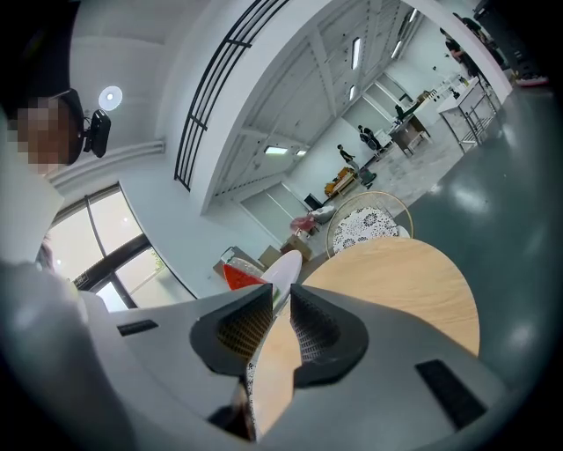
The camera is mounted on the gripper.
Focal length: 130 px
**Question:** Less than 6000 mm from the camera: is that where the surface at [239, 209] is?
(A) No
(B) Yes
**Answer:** B

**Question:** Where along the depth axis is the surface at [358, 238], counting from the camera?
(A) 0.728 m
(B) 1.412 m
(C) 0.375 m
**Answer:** A

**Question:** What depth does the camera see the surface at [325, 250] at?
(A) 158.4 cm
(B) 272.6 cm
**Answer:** B

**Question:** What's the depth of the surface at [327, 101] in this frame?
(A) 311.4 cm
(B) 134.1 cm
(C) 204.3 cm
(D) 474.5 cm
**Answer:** A

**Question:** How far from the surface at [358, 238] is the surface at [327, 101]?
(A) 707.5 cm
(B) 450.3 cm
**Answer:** B

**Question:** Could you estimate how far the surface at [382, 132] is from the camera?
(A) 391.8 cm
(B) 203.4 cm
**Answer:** A

